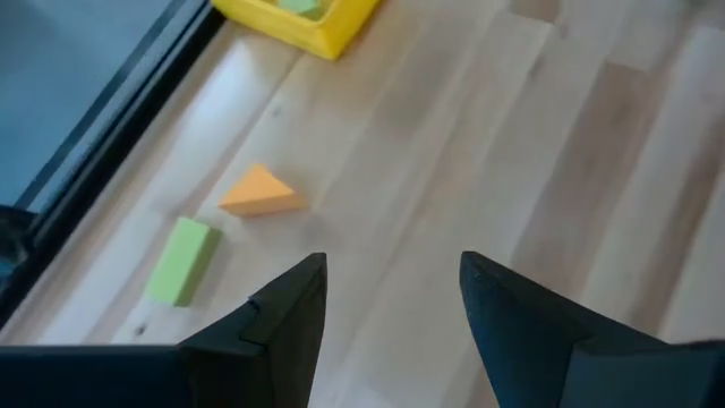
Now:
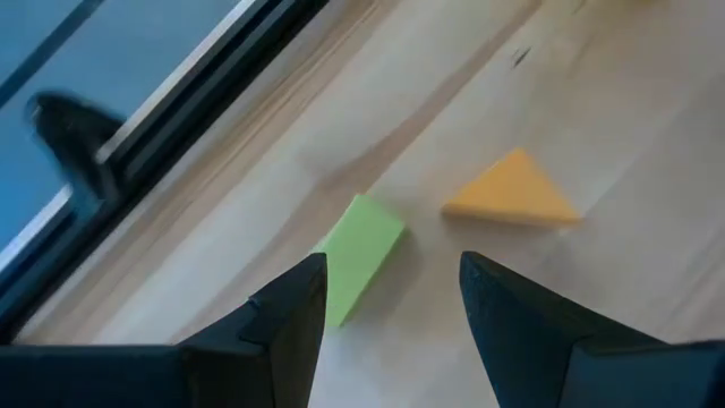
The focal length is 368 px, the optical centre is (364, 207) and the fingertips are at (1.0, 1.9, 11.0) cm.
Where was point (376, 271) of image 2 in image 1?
[196, 262]
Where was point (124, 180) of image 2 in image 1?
[32, 247]
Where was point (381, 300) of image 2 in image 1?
[209, 285]
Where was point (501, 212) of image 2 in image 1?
[252, 201]
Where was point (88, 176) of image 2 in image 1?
[5, 248]
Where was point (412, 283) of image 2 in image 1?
[227, 268]
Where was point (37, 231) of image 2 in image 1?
out of view
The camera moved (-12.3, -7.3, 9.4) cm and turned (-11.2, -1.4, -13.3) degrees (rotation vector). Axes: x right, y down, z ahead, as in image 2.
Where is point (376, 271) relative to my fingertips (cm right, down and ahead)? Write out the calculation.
In image 1: (196, 262)
Lens distortion: small
Without the rotation = (196, 262) rotated by (11.2, 1.4, 13.3) degrees = (207, 151)
Shift in x = 207 - 376 = -169 px
Pixels from centre = 207 - 364 = -157 px
Depth = (focal length × move right - pixels from centre × move ahead) / shift = (368 × (-12.3) - (-157) × 9.4) / (-169) = (-4526.4 - (-1475.8)) / (-169) = -3050.6 / (-169) = 18.1 cm
Right of the camera = (x - centre x) × depth / focal length = (376 - 364) × 18.1 / 368 = 0.6 cm
Down from the camera = (y - centre y) × depth / focal length = (271 - 207) × 18.1 / 368 = 3.1 cm
Offset = (right, down, depth) - fingertips = (0.6, 3.1, 18.1) - (1.0, 1.9, 11.0) = (-0.4, 1.2, 7.1) cm
Between the fingers? no
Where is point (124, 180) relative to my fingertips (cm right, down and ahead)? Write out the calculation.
In image 1: (32, 247)
Lens distortion: small
Without the rotation = (32, 247) rotated by (11.2, 1.4, 13.3) degrees = (50, 99)
Shift in y = 99 - 180 = -81 px
Pixels from centre = 99 - 207 = -108 px
Depth = (focal length × move down - pixels from centre × move ahead) / shift = (368 × (-7.3) - (-108) × 9.4) / (-81) = (-2686.4 - (-1015.2)) / (-81) = -1671.2 / (-81) = 20.6 cm
Right of the camera ≈ -13.6 cm
Down from the camera ≈ -1.5 cm
Offset = (right, down, depth) - fingertips = (-13.6, -1.5, 20.6) - (1.0, 1.9, 11.0) = (-14.6, -3.4, 9.6) cm
Between the fingers? no
